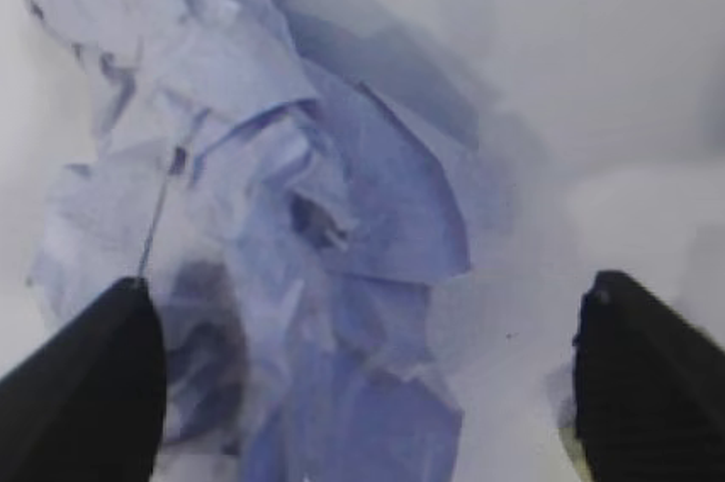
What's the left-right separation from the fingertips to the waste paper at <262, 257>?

Left: 1.3 cm

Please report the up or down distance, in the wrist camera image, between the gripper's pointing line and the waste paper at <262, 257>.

Up: 1.7 cm

